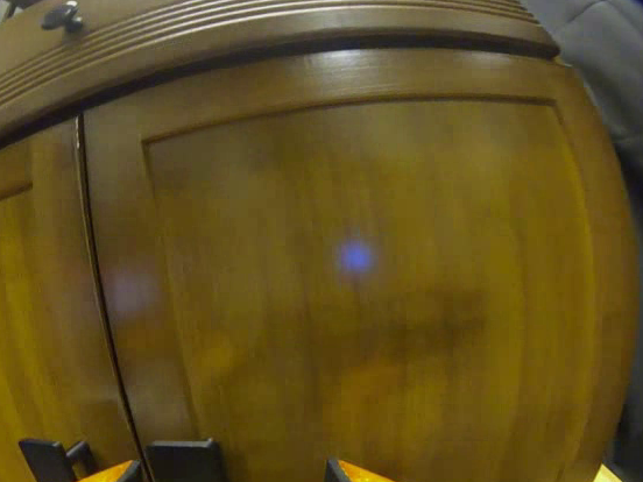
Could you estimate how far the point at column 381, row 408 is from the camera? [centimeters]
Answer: Approximately 15.3cm.
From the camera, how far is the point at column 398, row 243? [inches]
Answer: 6.2in or so.
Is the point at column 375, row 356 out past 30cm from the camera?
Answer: no
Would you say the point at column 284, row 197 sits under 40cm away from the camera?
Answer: yes
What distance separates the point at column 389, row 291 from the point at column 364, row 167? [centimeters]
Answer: Estimated: 6.1cm.
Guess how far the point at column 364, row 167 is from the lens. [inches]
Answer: Depth: 6.3in.
